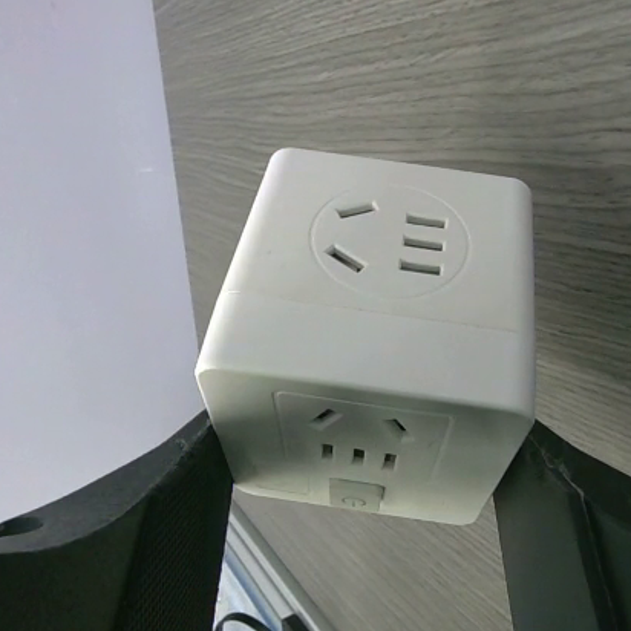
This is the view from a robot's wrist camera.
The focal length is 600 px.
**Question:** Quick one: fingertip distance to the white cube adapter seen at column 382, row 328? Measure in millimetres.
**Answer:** 51

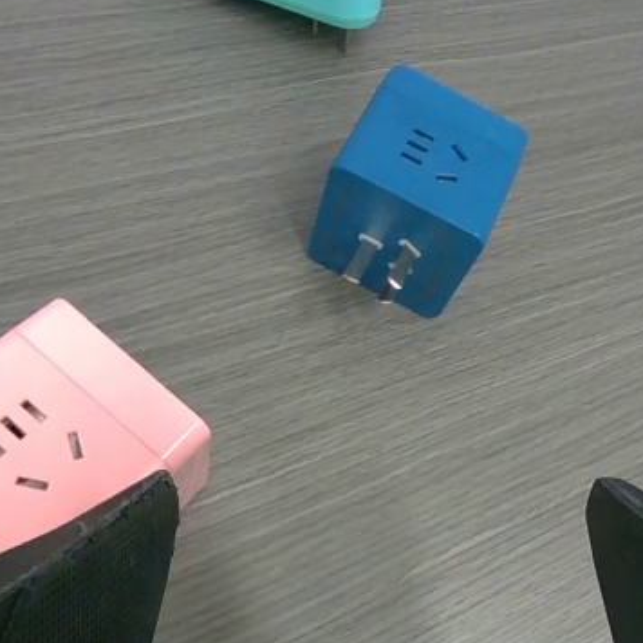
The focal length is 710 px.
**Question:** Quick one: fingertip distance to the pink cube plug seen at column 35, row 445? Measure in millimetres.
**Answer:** 97

